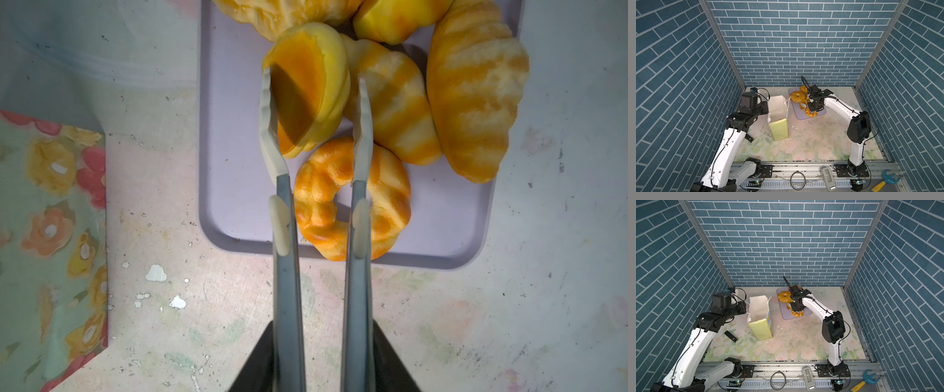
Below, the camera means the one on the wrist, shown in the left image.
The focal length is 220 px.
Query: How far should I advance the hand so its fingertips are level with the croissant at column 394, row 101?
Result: around 12.3 centimetres
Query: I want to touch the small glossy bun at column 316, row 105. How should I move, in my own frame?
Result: 0.0 centimetres to the left, then 7.8 centimetres up, then 7.7 centimetres forward
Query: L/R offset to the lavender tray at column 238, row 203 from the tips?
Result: 7.6 centimetres to the left
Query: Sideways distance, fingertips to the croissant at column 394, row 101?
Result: 6.0 centimetres to the right
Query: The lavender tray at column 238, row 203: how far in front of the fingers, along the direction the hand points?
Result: around 13.1 centimetres
